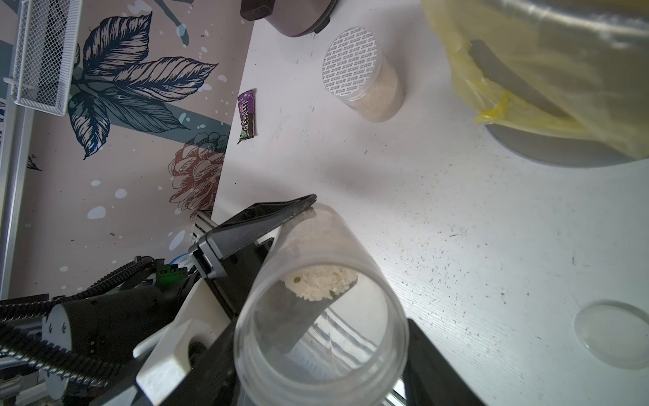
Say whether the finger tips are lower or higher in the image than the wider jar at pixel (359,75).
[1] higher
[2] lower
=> 2
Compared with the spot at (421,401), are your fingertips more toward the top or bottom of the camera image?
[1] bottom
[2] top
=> 2
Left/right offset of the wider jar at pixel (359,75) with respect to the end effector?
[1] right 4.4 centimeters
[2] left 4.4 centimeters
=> 1
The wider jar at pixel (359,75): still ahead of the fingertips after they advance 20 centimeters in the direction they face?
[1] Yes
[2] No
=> 1
